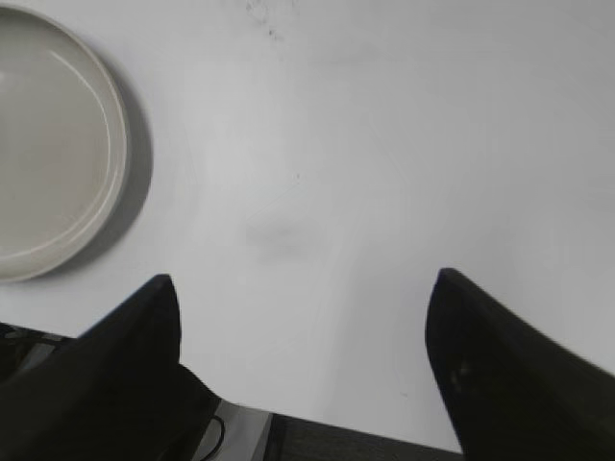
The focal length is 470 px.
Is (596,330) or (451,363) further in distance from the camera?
(596,330)

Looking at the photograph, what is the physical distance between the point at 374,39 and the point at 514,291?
0.21 m

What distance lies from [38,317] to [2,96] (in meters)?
0.17

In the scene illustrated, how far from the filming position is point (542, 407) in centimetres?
7.0

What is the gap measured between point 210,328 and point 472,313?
0.973 feet

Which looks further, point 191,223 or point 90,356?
point 191,223

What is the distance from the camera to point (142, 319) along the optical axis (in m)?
0.10

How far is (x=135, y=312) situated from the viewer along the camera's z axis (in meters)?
0.10

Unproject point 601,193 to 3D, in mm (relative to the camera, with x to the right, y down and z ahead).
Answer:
(214, -14, 350)

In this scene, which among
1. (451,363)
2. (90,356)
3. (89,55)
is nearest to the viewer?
(90,356)

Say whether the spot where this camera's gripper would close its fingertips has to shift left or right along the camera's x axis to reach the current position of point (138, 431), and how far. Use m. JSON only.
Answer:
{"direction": "left", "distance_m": 0.033}

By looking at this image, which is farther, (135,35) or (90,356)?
(135,35)

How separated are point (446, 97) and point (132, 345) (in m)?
0.32

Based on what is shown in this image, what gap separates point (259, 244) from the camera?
1.182 ft

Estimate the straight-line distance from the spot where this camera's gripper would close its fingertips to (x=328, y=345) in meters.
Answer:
0.25

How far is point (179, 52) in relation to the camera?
36.1 cm

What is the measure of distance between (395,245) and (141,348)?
0.28m

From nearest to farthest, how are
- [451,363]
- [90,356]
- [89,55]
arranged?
[90,356] → [451,363] → [89,55]

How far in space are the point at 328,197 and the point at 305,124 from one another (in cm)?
5.8

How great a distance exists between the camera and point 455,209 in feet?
1.16

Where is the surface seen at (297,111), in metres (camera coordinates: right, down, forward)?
(-0.009, -0.077, 0.358)

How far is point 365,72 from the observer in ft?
1.17

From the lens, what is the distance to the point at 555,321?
0.35m

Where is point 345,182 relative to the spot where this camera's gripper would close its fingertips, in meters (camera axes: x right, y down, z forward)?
(0.028, -0.048, 0.236)

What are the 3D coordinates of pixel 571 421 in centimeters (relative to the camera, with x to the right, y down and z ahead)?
(3.5, 2.8, 6.3)

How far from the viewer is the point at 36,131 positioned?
36.3 centimetres

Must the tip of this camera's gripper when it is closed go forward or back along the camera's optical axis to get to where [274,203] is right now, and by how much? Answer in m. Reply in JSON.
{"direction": "forward", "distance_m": 0.238}
